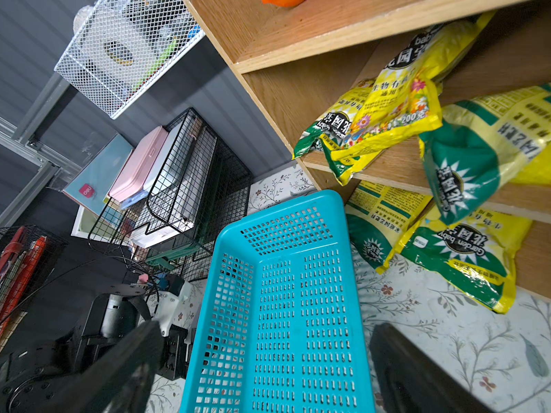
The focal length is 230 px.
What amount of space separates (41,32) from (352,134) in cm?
63.9

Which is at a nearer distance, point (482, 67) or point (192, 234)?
point (482, 67)

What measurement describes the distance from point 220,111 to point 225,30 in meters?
0.357

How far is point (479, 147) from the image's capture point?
160 millimetres

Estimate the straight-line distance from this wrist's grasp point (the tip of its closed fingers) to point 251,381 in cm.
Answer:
37.1

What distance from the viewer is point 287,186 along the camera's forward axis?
1.941ft

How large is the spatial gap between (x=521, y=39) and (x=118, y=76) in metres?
0.537

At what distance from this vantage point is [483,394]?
25.2 cm

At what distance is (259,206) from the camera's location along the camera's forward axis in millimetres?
613

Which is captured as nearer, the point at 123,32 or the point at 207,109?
the point at 123,32

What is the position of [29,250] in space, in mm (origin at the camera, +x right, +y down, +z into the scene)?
(-553, 91, 504)

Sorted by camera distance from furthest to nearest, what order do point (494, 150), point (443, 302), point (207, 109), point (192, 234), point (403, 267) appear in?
point (207, 109) > point (192, 234) > point (403, 267) > point (443, 302) > point (494, 150)

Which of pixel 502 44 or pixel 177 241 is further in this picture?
pixel 177 241

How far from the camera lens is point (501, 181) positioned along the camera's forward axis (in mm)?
145

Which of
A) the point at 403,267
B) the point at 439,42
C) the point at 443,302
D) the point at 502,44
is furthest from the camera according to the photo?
the point at 403,267

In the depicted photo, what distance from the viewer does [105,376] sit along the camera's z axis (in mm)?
63

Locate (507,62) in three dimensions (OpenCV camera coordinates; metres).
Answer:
(0.229, -0.133, 0.233)

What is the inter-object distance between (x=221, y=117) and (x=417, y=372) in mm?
592

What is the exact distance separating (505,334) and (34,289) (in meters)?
0.823

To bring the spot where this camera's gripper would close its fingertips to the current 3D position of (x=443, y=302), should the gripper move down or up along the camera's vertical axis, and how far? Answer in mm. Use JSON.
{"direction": "down", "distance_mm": 66}

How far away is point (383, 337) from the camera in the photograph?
96mm

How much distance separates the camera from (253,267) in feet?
1.635

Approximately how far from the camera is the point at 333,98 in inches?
12.99

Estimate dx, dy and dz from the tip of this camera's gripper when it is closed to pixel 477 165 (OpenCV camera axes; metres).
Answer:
(0.133, -0.075, 0.057)

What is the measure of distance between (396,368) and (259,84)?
0.262 m

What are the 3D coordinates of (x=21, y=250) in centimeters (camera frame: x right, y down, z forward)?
(-55.8, 9.0, 49.3)

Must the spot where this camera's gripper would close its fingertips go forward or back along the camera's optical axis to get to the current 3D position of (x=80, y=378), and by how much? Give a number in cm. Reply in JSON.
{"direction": "back", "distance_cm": 3.4}
